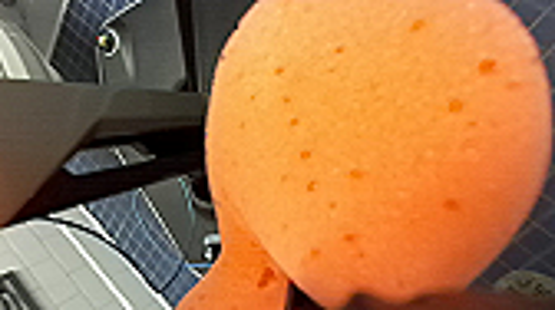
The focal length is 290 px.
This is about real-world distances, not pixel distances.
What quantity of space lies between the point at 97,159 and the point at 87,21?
1.545 ft

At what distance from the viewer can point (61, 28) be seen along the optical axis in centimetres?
101.7

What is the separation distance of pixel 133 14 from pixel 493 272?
3.022 ft

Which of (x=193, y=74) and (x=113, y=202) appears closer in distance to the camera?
(x=193, y=74)

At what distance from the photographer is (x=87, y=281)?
1.027 meters

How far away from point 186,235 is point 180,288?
0.569 metres

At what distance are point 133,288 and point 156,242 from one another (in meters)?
0.217

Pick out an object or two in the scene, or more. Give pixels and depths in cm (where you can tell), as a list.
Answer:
- small orange-red soft sponge [371,143]
- dark tiled floor [133,225]: 98.1 cm

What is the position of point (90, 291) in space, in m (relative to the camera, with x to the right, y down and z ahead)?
(-0.631, 0.475, 1.011)

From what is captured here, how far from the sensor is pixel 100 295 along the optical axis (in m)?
1.017

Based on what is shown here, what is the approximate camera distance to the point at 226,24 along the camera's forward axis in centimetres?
52.1

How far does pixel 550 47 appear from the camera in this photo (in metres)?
0.505

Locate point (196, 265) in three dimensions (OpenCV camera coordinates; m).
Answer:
(-0.130, 0.193, 0.513)

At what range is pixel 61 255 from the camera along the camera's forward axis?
1030mm

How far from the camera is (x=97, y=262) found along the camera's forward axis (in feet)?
3.484

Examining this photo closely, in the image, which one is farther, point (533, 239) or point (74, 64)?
point (74, 64)

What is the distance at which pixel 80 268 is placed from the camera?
104.3 cm

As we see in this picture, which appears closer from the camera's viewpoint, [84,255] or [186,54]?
[186,54]
